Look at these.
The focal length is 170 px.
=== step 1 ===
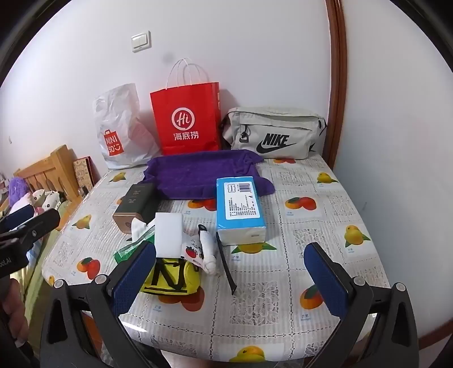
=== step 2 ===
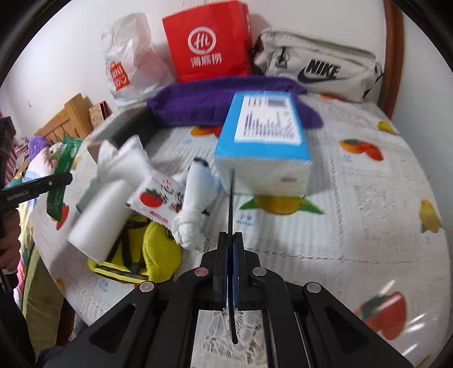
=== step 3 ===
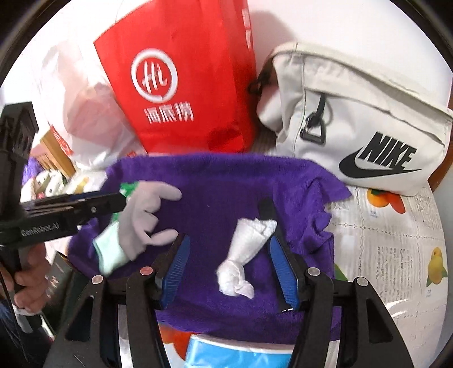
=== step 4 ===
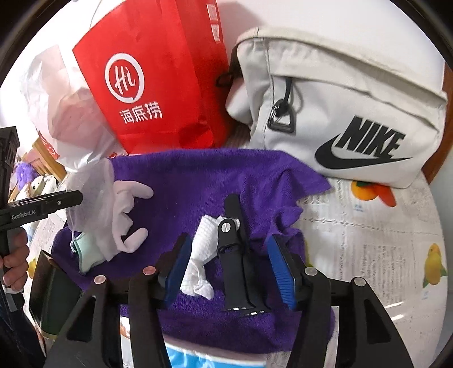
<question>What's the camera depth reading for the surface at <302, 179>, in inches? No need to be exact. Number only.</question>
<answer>7</answer>
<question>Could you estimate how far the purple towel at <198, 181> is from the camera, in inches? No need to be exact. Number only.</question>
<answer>9</answer>
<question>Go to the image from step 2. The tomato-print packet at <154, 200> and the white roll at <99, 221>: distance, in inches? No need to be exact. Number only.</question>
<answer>2</answer>
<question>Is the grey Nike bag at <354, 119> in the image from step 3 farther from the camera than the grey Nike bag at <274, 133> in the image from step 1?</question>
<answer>No.</answer>
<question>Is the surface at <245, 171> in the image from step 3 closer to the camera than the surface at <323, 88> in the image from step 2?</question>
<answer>Yes.</answer>
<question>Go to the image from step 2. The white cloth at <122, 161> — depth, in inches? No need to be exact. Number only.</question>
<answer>7</answer>
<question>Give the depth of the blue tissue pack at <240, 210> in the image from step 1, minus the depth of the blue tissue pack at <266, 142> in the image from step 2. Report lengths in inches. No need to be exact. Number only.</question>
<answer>7</answer>
